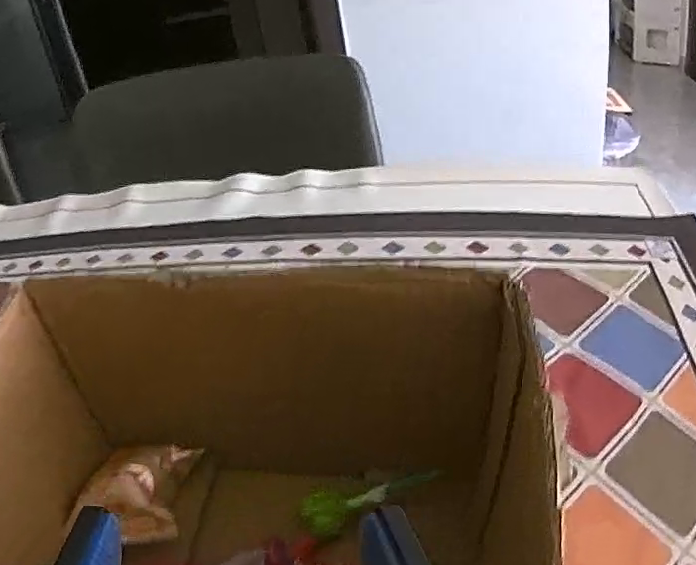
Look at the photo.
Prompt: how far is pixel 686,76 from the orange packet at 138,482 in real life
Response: Measured point to point, the orange packet at 138,482 and pixel 686,76 are 358.8 centimeters apart.

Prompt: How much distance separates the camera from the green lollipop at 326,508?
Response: From the viewpoint of this photo, the green lollipop at 326,508 is 30.8 centimeters away.

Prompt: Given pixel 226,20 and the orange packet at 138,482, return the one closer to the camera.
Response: Of pixel 226,20 and the orange packet at 138,482, the camera is closer to the orange packet at 138,482.

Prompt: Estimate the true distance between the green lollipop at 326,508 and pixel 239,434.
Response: Straight-line distance, the green lollipop at 326,508 to pixel 239,434: 6.2 centimeters.

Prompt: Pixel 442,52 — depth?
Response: Seen from the camera, pixel 442,52 lies at a depth of 128.8 centimeters.

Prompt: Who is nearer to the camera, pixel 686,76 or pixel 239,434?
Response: Of pixel 686,76 and pixel 239,434, the camera is closer to pixel 239,434.

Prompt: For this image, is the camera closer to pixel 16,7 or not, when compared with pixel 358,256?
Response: no

